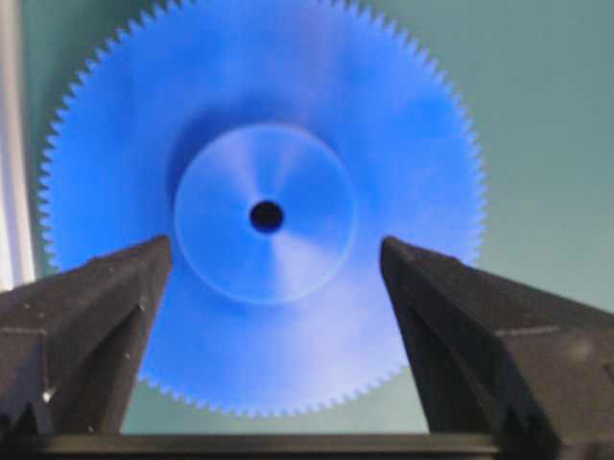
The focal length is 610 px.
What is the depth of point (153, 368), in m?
0.23
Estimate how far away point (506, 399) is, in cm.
9.6
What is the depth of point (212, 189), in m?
0.21
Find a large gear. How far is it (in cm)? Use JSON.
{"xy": [266, 215], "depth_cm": 22.1}
